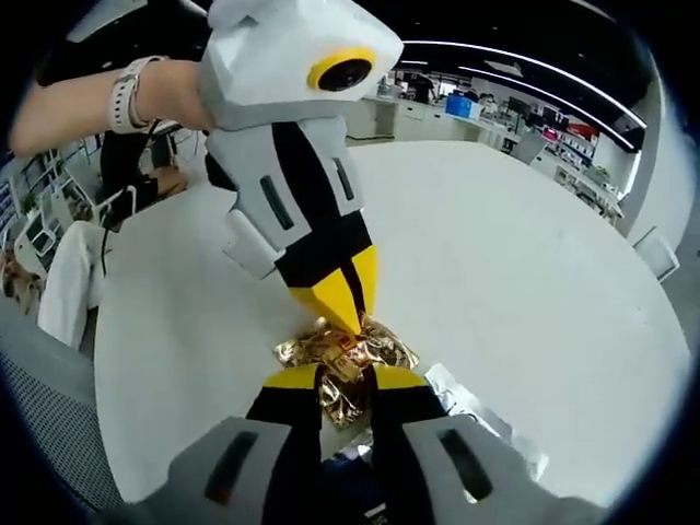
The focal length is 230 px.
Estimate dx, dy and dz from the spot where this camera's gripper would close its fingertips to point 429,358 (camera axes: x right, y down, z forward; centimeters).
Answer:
(4.0, 0.5, 0.2)

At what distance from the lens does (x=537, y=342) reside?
13.0cm

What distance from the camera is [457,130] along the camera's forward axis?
2.032m

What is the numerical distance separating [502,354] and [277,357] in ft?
0.503

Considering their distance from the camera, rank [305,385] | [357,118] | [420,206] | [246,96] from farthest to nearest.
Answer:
[357,118] → [420,206] → [305,385] → [246,96]

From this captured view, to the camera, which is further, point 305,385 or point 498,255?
point 498,255

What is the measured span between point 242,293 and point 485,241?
247mm

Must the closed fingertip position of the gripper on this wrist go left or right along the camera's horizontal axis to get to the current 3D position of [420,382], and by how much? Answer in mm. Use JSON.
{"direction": "right", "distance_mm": 18}

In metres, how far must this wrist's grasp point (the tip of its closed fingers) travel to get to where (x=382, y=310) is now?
0.039

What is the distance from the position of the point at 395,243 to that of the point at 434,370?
12.4 centimetres

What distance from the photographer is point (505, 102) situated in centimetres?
325.3

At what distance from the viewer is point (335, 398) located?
0.363 ft

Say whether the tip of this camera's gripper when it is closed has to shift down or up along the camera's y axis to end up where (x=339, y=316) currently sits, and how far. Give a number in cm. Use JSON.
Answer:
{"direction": "up", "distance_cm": 2.7}

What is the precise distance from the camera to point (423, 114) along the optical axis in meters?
2.168

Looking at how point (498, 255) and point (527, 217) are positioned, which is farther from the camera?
point (527, 217)

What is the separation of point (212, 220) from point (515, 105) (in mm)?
5662

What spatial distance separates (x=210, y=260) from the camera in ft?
0.612

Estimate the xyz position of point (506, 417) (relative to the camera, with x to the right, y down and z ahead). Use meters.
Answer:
(0.099, 0.097, 0.093)

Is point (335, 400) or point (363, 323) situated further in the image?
point (363, 323)

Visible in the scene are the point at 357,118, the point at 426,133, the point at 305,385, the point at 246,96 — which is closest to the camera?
the point at 246,96

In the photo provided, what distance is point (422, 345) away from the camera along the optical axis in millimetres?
137

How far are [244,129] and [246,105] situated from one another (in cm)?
2.0

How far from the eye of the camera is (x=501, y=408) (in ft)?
0.322

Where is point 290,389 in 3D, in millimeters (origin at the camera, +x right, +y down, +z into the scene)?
(-22, 50, 78)

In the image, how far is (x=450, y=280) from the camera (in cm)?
18.0

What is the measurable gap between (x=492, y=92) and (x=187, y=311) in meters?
6.154

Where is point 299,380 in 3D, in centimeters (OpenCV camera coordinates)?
(-2.1, 5.1, 8.9)
